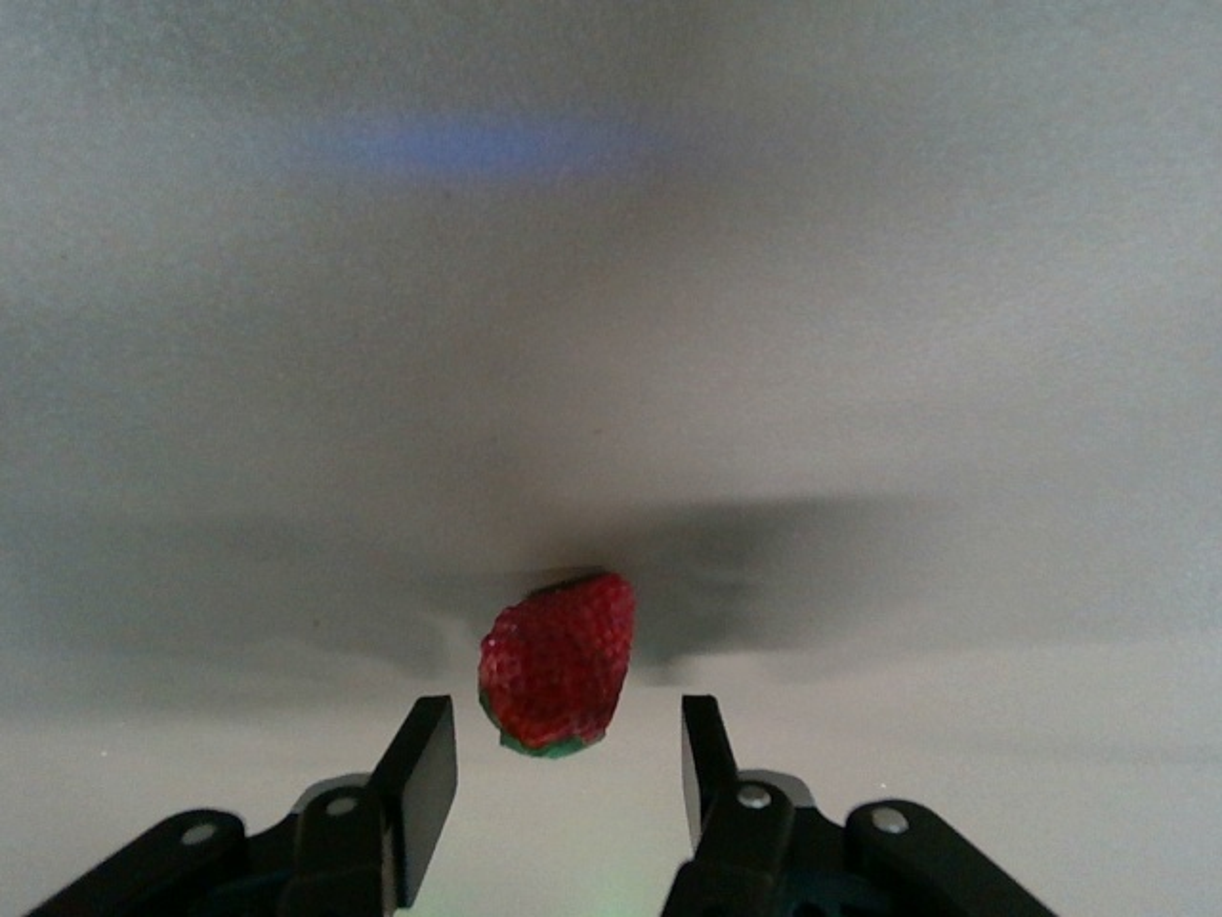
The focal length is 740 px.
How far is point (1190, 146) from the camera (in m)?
0.097
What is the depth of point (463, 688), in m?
0.184
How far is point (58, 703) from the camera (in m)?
0.200
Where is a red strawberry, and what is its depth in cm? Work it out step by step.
Position in the image: (554, 654)
Endpoints: (548, 754), (561, 583)
Size in pixels = √((561 − 548)² + (754 − 583)²) = 171 px
Physical size ≈ 3.4 cm
Distance from the camera = focal length × physical size / size in pixels = 740 × 3.4 / 171 = 14.7 cm
